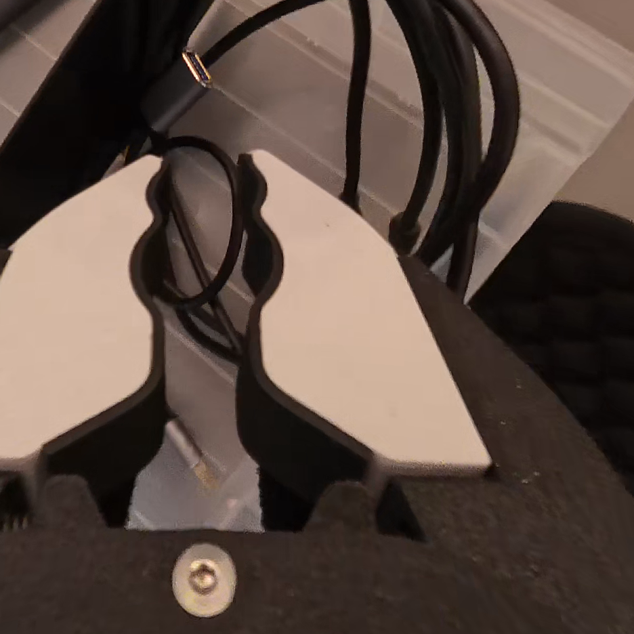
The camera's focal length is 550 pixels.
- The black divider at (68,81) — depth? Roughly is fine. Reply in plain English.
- The black divider at (68,81) sits 163 mm from the camera.
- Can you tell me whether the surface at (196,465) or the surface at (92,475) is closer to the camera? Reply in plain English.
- The surface at (196,465) and the surface at (92,475) differ in depth, and the closer of them is the surface at (92,475).
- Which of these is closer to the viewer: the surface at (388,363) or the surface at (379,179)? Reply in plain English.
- Checking the surface at (388,363) against the surface at (379,179), the one with less depth is the surface at (388,363).
